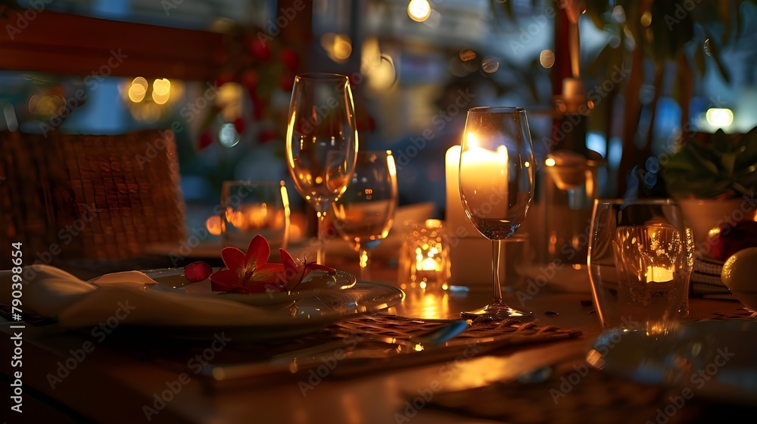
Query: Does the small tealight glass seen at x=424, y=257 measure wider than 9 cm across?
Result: no
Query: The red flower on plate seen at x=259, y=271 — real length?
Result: approx. 11.0 cm
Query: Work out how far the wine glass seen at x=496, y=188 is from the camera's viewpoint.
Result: approx. 113.4 cm
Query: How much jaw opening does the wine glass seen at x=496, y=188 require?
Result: approx. 6.9 cm
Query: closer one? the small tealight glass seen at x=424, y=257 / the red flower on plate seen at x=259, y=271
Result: the red flower on plate
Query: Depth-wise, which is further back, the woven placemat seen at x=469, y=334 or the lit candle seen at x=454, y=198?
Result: the lit candle
